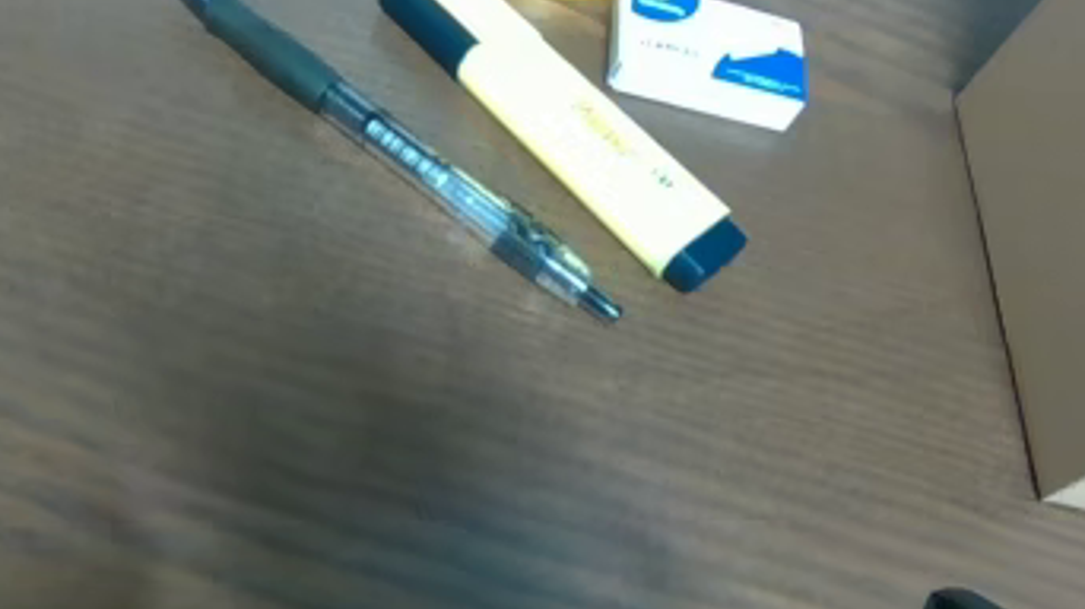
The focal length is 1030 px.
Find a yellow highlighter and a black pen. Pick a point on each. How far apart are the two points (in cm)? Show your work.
Yellow highlighter: pixel (588, 141), depth ≈ 25.5 cm
Black pen: pixel (293, 68), depth ≈ 25.5 cm
Difference across the image ≈ 7.5 cm
Depth difference = 25.5 - 25.5 = 0.0 cm
Distance = √(difference across the image² + depth difference²) = √(7.5² + 0.0²) = 7.5 cm
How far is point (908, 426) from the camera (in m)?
0.24
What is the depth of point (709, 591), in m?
0.21
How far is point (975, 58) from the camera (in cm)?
32.9
